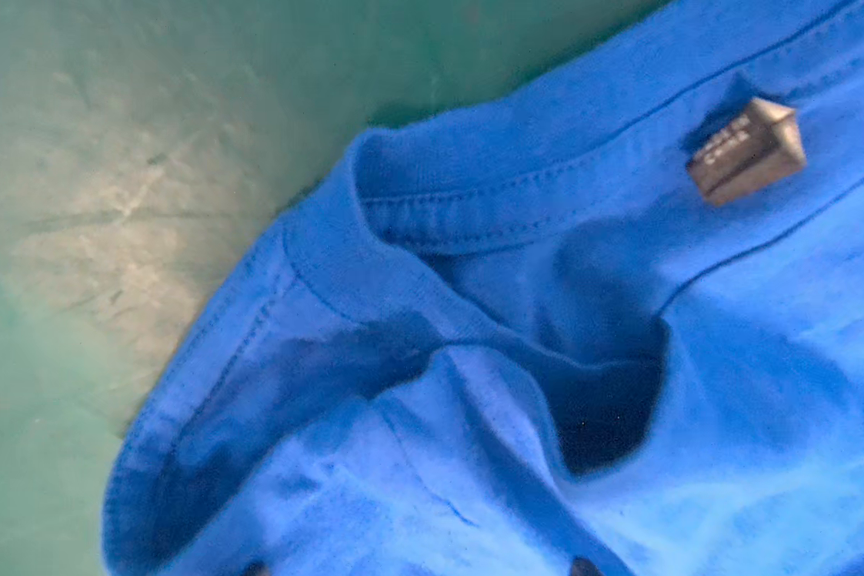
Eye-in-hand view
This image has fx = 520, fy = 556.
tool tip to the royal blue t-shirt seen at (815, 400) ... 9 cm
